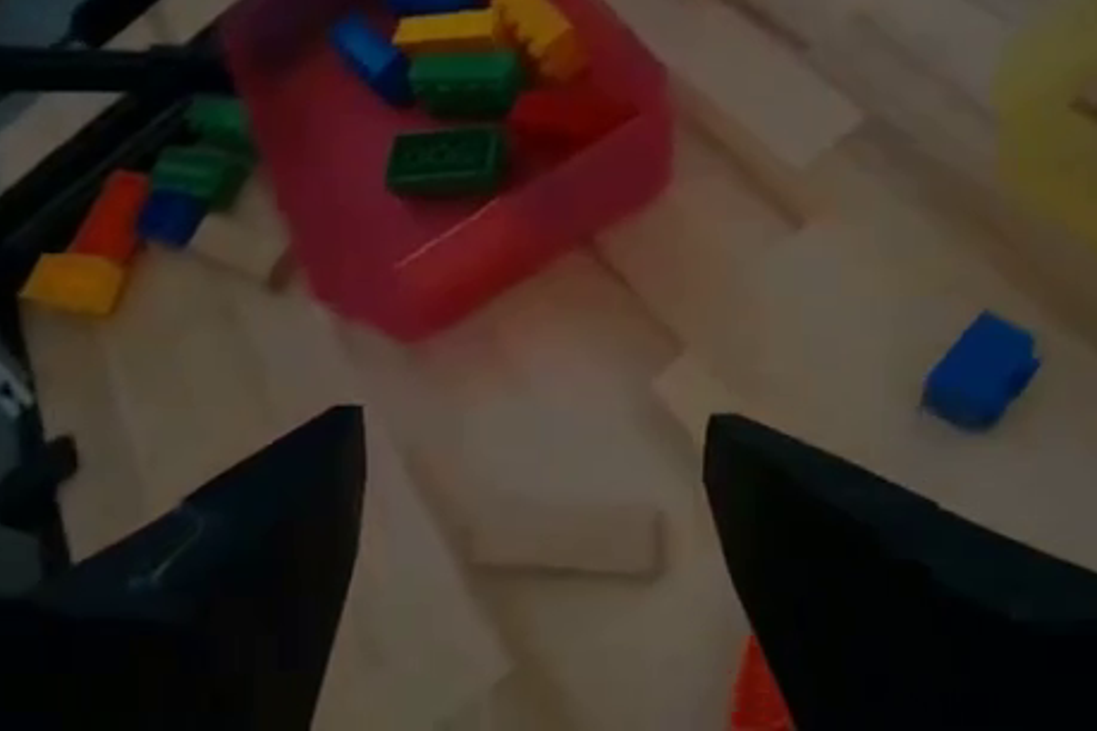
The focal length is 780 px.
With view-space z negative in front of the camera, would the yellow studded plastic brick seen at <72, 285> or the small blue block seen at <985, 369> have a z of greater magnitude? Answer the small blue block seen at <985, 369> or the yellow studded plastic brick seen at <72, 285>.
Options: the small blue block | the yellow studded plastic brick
the yellow studded plastic brick
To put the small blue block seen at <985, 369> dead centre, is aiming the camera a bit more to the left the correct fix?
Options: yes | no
no
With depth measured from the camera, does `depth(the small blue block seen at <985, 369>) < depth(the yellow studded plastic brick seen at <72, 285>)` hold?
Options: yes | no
yes
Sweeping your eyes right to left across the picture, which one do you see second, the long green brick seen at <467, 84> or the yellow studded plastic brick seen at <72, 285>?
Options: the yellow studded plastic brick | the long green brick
the yellow studded plastic brick
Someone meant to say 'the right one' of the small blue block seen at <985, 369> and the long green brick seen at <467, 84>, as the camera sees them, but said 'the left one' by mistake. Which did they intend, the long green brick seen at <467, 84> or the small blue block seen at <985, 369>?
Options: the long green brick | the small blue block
the small blue block
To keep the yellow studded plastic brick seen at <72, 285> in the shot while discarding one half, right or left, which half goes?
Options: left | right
right
